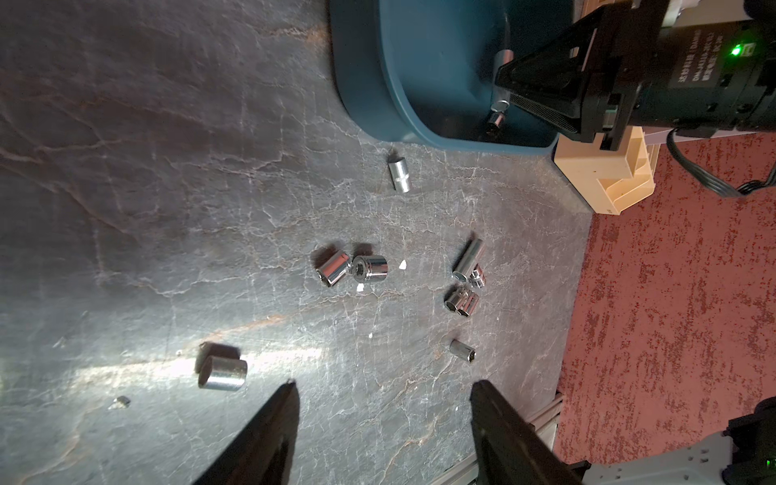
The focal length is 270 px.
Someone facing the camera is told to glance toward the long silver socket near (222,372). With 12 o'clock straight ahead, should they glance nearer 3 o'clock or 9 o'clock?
3 o'clock
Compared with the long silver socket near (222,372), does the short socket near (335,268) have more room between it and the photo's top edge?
no
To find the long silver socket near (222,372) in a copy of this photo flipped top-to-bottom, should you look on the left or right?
left
